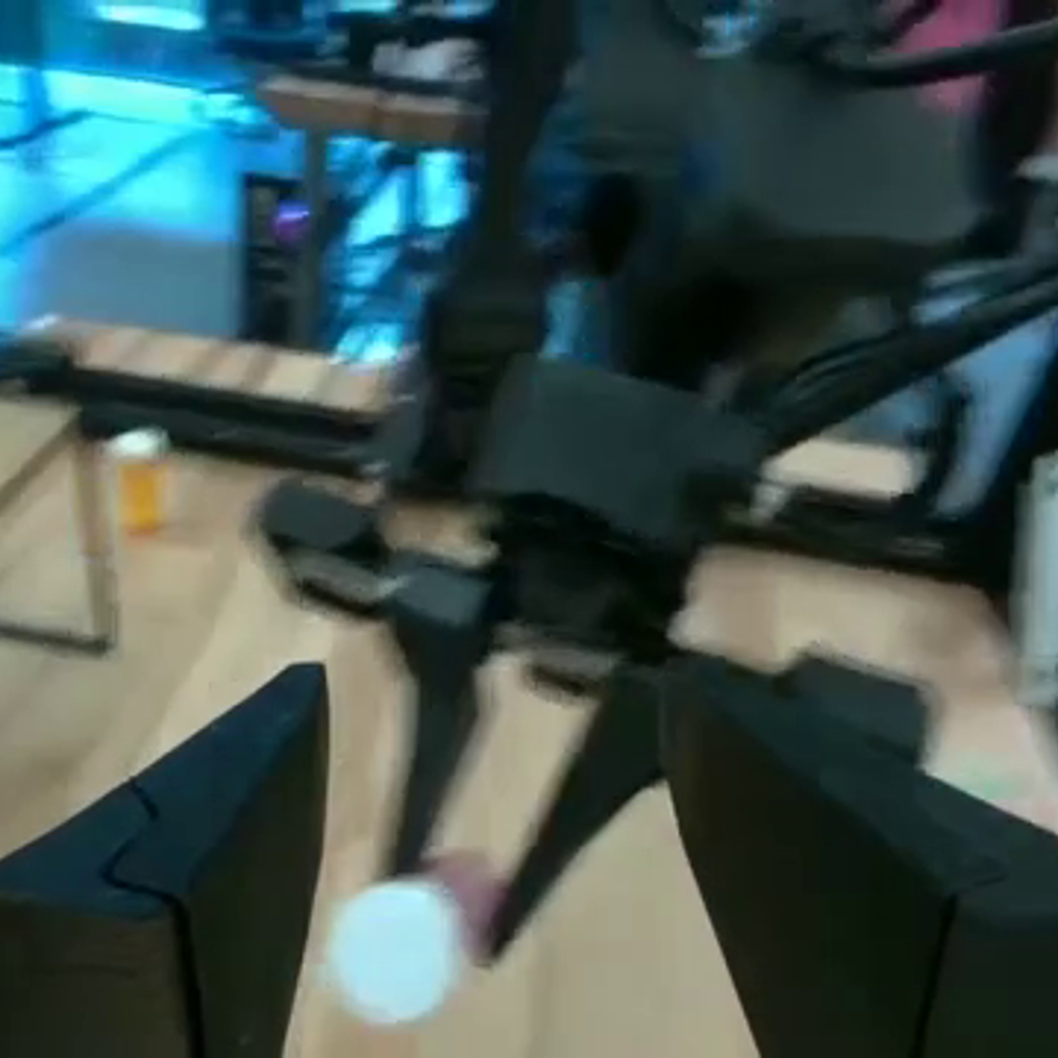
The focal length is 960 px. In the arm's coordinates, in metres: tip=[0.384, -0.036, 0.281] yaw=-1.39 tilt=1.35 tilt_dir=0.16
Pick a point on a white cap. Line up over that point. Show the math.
White cap: pixel (392, 950)
Going straight down, the gripper lands: below the picture
Error right in the picture ~ -0.002 m
Error up in the picture ~ 0.032 m
Picture right, in the arm's axes = (cos(yaw), sin(yaw)) = (cos(-1.39), sin(-1.39)) = (0.180, -0.984)
Picture up, in the arm's axes = (-sin(yaw), cos(yaw)) = (0.984, 0.180)
Move = error right * picture right + error up * picture up = -0.002 * (0.180, -0.984) + 0.032 * (0.984, 0.180) = (0.031, 0.008) m
Target = tip + move = (0.384, -0.036) + (0.031, 0.008) = (0.415, -0.028) m
Length of the move = sqrt(0.031**2 + 0.008**2) = 0.032 m
Lined up before the move (within 0.02 m)? 0.032 >= 0.02, so no
